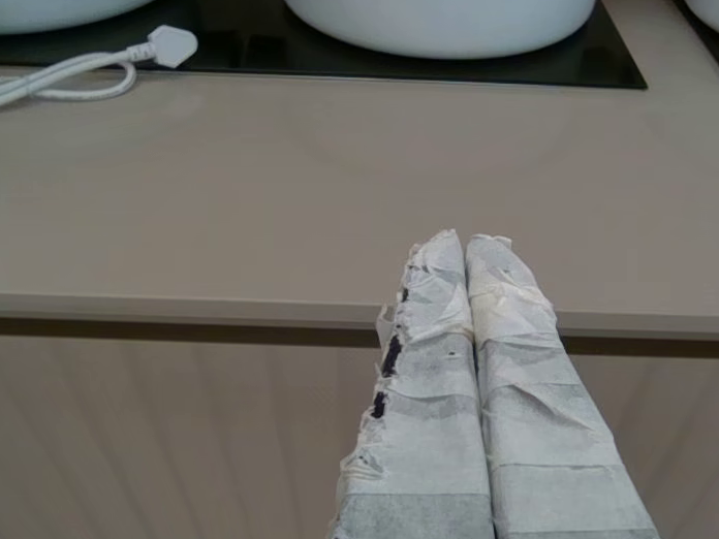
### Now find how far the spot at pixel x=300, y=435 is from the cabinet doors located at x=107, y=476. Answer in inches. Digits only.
7

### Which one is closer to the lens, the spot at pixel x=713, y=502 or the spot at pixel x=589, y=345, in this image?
spot at pixel x=589, y=345

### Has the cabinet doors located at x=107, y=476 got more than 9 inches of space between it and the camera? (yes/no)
yes

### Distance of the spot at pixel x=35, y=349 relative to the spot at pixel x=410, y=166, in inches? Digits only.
11

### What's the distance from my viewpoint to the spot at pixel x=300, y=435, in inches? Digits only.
19

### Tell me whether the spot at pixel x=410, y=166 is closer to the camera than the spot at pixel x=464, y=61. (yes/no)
yes

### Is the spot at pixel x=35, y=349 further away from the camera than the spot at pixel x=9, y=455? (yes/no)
no

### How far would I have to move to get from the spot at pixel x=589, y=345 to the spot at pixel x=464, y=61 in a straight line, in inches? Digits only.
12

